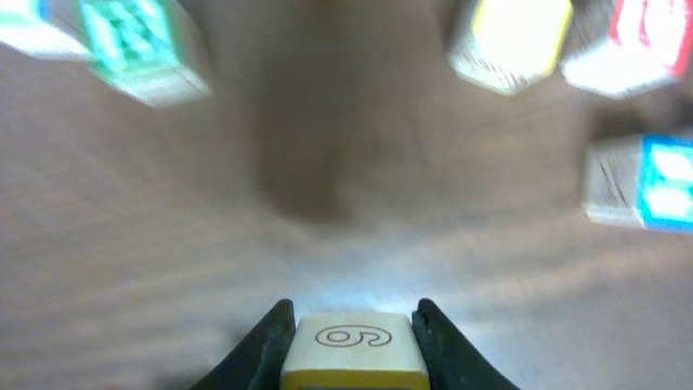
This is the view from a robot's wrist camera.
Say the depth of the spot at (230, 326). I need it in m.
0.156 metres
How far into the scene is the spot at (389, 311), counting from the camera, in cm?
16.0 centimetres
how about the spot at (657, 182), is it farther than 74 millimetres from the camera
yep
